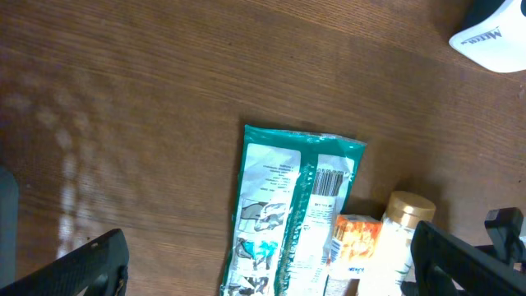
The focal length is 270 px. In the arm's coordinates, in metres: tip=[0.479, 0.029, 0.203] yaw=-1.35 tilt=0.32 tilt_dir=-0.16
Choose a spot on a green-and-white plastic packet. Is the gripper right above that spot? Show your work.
Green-and-white plastic packet: pixel (298, 164)
Going straight down, the gripper lands at: (240, 149)
Error right in the image ≈ 0.063 m
Error up in the image ≈ -0.014 m
Image right, in the arm's axes = (cos(yaw), sin(yaw)) = (cos(-1.35), sin(-1.35)) = (0.219, -0.976)
Image up, in the arm's axes = (-sin(yaw), cos(yaw)) = (0.976, 0.219)
Move = error right × image right + error up × image up = 0.063 × (0.219, -0.976) + (-0.014) × (0.976, 0.219) = (0.000, -0.065) m
Goal = tip + move = (0.479, 0.029) + (0.000, -0.065) = (0.479, -0.036) m
Length of the move = √(0.000² + (-0.065)²) = 0.065 m
Lined up (within 0.02 m)? 0.065 ≥ 0.02, so no
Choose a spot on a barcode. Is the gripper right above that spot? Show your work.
Barcode: pixel (329, 178)
Going straight down, the gripper lands at: (240, 149)
Error right in the image ≈ 0.101 m
Error up in the image ≈ -0.031 m
Image right, in the arm's axes = (cos(yaw), sin(yaw)) = (cos(-1.35), sin(-1.35)) = (0.219, -0.976)
Image up, in the arm's axes = (-sin(yaw), cos(yaw)) = (0.976, 0.219)
Move = error right × image right + error up × image up = 0.101 × (0.219, -0.976) + (-0.031) × (0.976, 0.219) = (-0.008, -0.105) m
Goal = tip + move = (0.479, 0.029) + (-0.008, -0.105) = (0.471, -0.076) m
Length of the move = √((-0.008)² + (-0.105)²) = 0.105 m
Lined up (within 0.02 m)? 0.105 ≥ 0.02, so no
